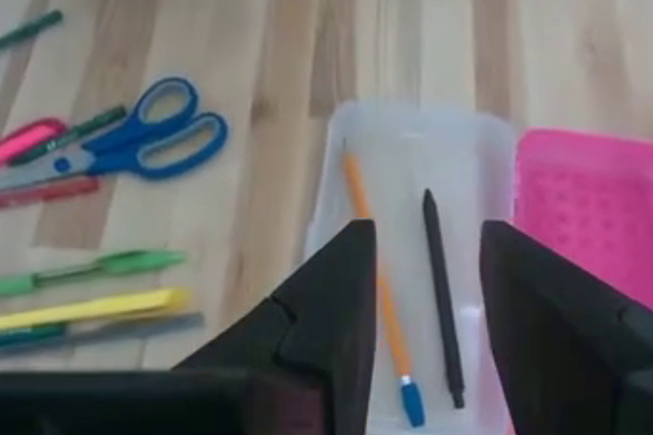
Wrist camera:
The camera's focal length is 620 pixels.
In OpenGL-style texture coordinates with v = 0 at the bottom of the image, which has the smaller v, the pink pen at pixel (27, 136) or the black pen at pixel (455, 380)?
the black pen

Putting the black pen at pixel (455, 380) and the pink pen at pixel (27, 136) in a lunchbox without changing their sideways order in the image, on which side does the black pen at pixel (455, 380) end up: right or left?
right

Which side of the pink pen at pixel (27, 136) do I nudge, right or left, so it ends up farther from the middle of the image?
right

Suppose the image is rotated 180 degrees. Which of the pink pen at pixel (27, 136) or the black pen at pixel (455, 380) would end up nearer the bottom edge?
the pink pen

